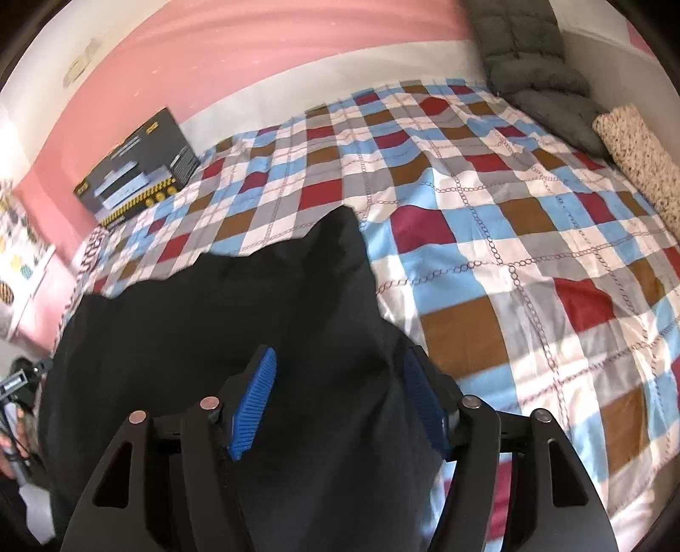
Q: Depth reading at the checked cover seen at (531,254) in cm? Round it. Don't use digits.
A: Twenty-three centimetres.
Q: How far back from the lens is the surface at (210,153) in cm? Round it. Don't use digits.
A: Sixty-nine centimetres.
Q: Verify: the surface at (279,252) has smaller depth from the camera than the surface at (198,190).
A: Yes.
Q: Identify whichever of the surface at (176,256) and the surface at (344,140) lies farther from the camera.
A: The surface at (344,140).
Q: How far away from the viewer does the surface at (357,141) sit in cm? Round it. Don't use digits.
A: Fifty centimetres.
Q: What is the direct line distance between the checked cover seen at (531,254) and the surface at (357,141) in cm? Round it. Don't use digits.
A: Forty-two centimetres.
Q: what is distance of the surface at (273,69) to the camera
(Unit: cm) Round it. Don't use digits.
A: Fifty-five centimetres.
